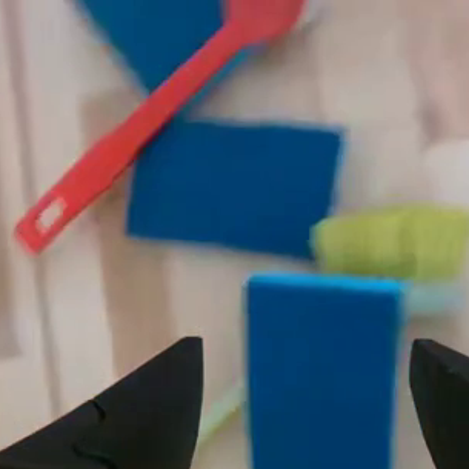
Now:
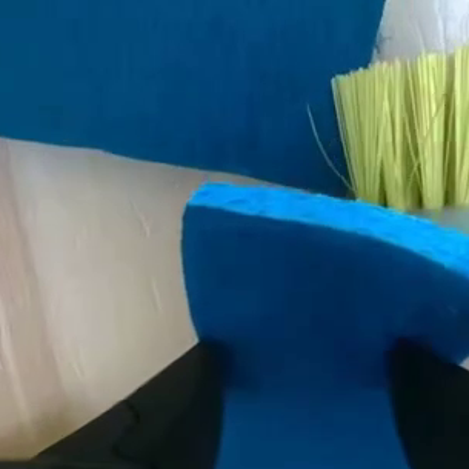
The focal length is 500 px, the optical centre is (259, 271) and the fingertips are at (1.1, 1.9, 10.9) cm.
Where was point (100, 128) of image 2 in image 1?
[211, 238]
